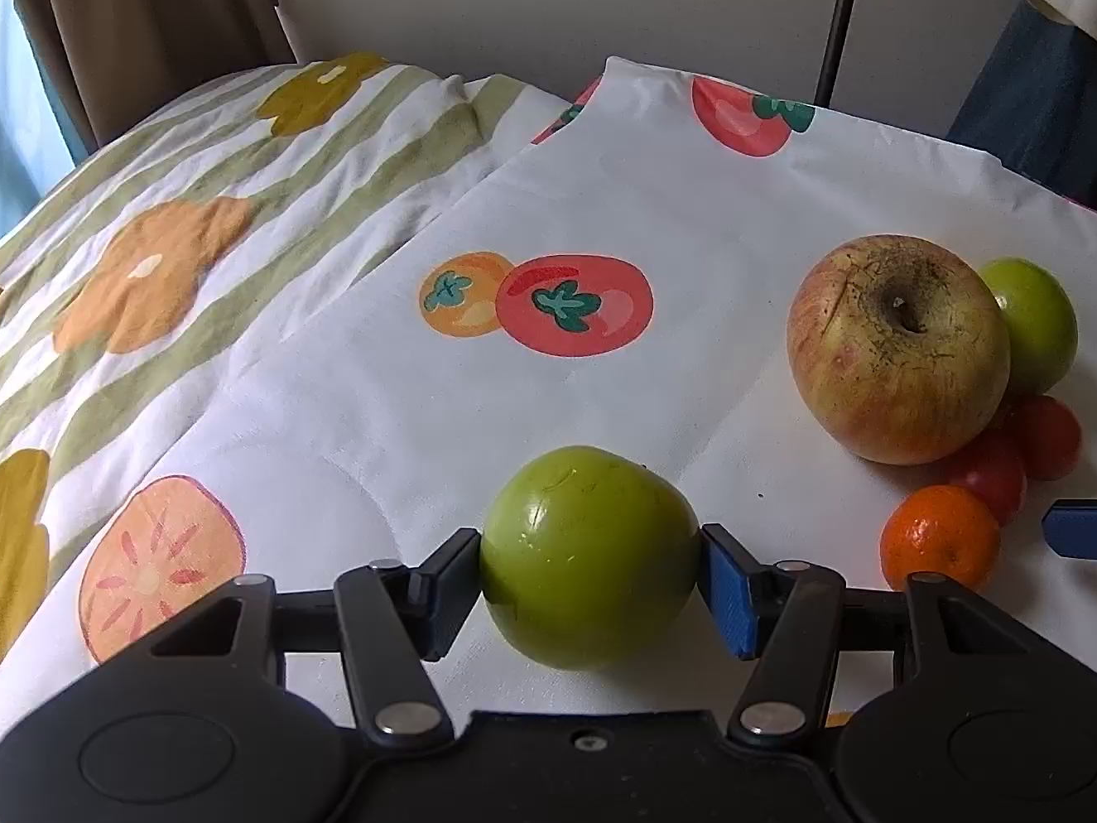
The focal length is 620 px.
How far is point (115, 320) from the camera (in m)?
0.520
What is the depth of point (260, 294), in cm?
53.3
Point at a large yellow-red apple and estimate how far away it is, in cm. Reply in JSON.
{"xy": [897, 340], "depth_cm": 15.5}
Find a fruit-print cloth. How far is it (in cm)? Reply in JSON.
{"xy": [377, 434], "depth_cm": 20.9}
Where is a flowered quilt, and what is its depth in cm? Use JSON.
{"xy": [194, 243], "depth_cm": 59.0}
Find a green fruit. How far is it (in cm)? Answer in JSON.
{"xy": [589, 542], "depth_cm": 12.5}
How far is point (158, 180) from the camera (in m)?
0.683
